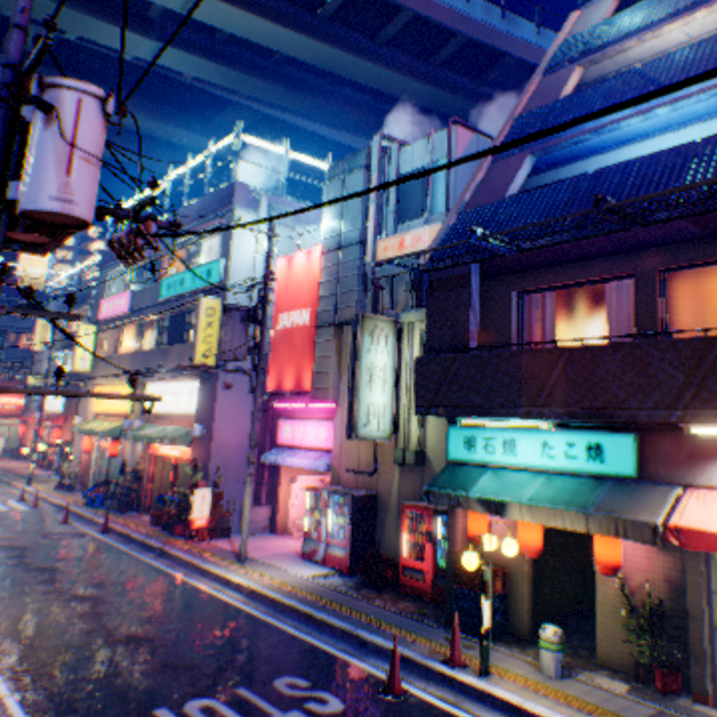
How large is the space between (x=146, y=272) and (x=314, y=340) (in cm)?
1352

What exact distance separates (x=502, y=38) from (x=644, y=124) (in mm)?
24458

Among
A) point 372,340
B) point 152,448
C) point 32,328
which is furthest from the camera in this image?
point 32,328

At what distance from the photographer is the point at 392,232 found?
18968 mm

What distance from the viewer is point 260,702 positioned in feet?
34.1

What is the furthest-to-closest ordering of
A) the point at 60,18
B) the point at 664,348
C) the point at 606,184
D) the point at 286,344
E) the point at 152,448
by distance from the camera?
the point at 60,18 → the point at 152,448 → the point at 286,344 → the point at 606,184 → the point at 664,348

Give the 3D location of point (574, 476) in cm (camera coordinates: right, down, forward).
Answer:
(392, 206, 1156)

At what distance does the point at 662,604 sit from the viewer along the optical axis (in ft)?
35.8

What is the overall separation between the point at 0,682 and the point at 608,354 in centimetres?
1082

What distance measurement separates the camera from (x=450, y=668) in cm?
1134

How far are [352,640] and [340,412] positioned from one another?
8253mm

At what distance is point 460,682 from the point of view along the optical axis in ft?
35.8

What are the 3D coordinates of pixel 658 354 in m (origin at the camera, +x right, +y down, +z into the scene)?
(4.53, -0.09, 9.39)

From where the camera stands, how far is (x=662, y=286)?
11.2m

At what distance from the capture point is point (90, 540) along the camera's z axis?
74.2ft

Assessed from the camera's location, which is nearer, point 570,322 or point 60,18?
point 570,322

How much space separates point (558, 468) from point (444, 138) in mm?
10398

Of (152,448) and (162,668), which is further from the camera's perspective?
(152,448)

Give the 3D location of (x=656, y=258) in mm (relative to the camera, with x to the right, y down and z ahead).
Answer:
(5303, -1800, 10885)

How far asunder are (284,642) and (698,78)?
12.8 meters

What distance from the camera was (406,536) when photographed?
16415 millimetres

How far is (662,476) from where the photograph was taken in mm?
10337

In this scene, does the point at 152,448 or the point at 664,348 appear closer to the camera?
the point at 664,348
